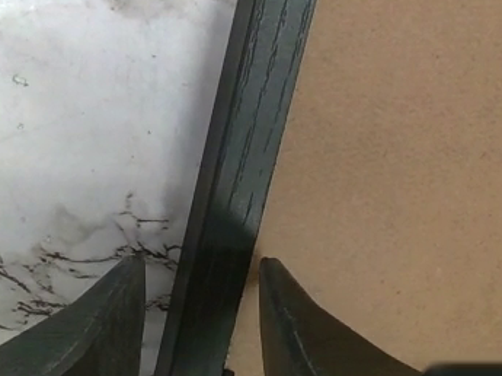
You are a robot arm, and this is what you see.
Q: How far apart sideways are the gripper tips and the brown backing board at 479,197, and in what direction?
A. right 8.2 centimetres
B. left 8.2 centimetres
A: A. right 8.2 centimetres
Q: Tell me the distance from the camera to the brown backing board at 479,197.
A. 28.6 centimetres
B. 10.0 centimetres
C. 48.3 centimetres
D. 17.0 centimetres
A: D. 17.0 centimetres
